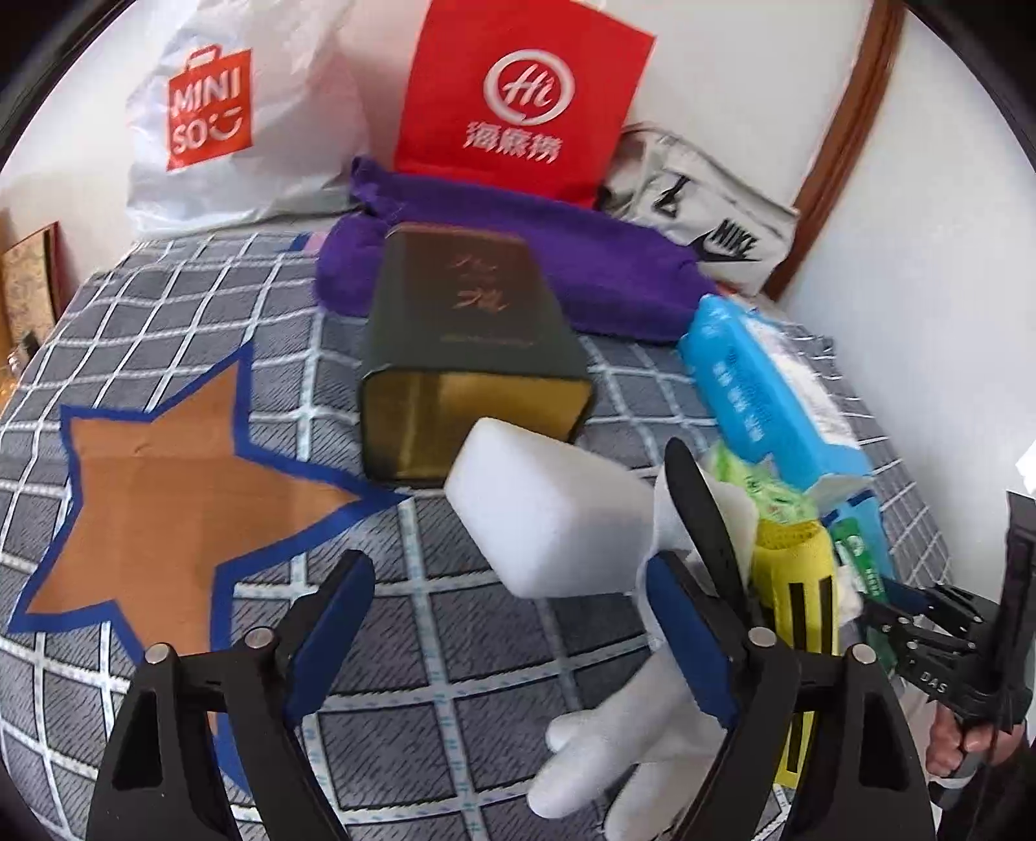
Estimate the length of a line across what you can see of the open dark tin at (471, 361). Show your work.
Physical span ~ 7.4 cm
Opposite edges: (362, 352), (588, 371)
Span in pixels = sqrt((588 - 362)**2 + (371 - 352)**2) = 227 px
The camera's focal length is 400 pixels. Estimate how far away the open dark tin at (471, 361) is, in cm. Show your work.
Distance = focal length * physical span / span in pixels = 400 * 7.4 / 227 = 13.0 cm
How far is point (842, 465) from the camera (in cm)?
16.8
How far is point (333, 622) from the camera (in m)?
0.073
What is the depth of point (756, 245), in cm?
43.1
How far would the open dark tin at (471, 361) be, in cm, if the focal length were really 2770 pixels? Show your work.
Distance = focal length * physical span / span in pixels = 2770 * 7.4 / 227 = 90.3 cm
